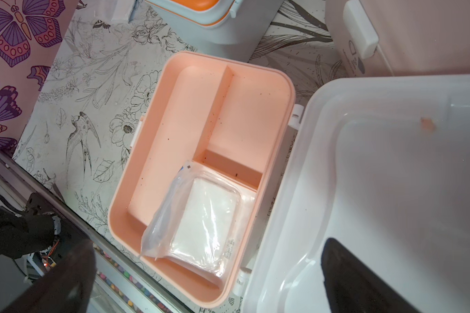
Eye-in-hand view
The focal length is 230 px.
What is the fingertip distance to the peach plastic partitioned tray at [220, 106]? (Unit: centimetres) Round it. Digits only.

18

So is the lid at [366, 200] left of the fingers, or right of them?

right

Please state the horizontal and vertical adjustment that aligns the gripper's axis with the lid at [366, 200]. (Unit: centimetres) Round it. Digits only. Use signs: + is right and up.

12, -4

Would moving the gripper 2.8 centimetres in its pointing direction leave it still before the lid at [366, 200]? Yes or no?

Yes.

